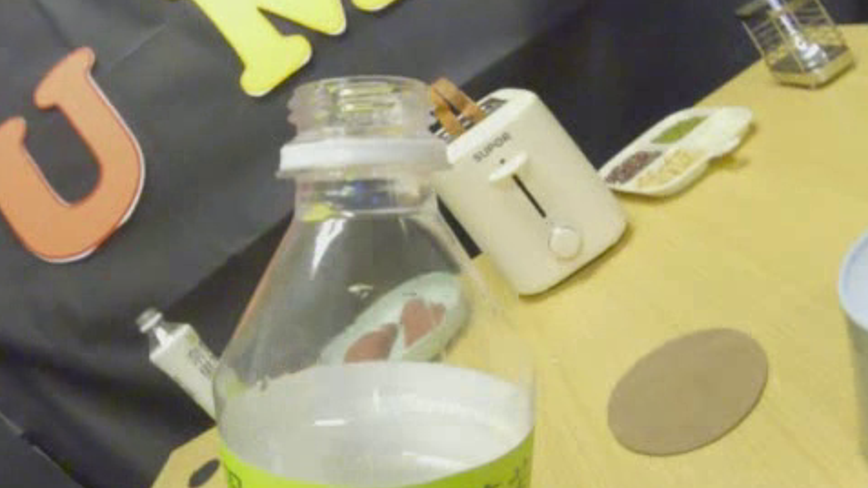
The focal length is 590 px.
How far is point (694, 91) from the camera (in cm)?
71.4
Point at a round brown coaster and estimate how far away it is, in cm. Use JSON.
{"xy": [685, 396], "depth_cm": 31.0}
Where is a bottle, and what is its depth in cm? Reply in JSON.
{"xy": [377, 372], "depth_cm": 9.7}
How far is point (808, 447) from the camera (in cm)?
21.5
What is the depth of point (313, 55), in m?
0.739
